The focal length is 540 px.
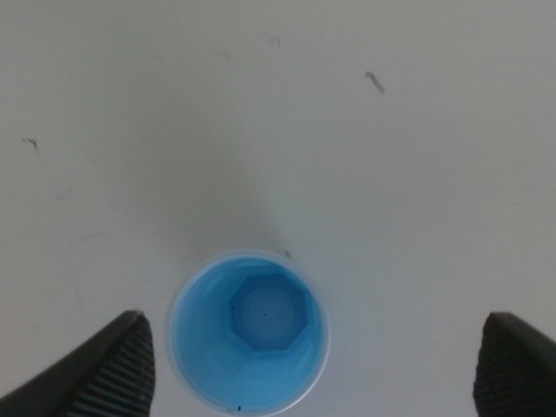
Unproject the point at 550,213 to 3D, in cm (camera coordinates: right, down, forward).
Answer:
(15.5, 0.3, 30.4)

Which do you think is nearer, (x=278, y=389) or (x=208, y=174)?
(x=278, y=389)

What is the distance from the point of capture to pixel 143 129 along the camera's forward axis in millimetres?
338

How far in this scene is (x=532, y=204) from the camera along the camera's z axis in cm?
30.6

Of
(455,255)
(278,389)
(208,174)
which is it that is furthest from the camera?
(208,174)

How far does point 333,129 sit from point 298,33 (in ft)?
0.209

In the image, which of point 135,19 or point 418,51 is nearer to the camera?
point 418,51

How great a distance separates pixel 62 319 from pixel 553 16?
0.345m

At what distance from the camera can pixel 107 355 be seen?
9.4cm

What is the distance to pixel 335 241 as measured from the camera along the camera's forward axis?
31.8 cm

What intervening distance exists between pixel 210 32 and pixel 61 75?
0.327 ft

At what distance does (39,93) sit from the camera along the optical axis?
348mm

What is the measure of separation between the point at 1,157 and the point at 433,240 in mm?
273

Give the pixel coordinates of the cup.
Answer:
(249, 331)

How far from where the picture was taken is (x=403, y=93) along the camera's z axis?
320mm

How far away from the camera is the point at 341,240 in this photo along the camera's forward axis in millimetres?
318

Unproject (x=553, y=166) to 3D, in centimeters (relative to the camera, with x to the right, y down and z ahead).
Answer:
(15.7, -2.4, 30.7)

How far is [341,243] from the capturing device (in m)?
0.317
